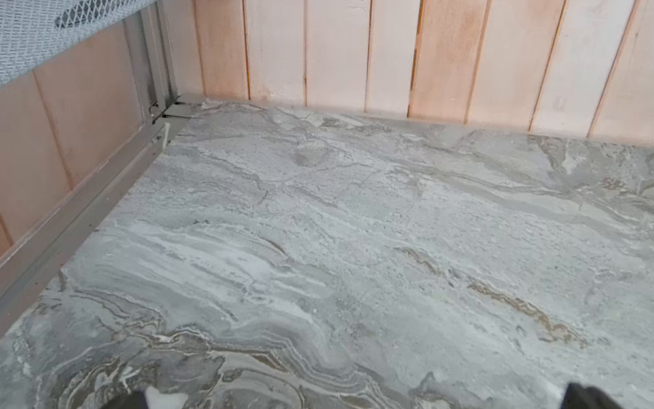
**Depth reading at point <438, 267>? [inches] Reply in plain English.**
11.5 inches or so.

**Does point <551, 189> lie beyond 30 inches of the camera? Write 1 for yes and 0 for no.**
0

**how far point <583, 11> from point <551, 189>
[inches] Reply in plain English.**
About 6.9 inches apart.

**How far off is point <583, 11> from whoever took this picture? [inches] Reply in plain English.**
15.4 inches.

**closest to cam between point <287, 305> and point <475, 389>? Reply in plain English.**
Point <475, 389>.

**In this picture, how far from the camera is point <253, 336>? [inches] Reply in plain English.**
The camera is 10.0 inches from point <253, 336>.

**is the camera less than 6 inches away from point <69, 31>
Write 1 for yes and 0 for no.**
0

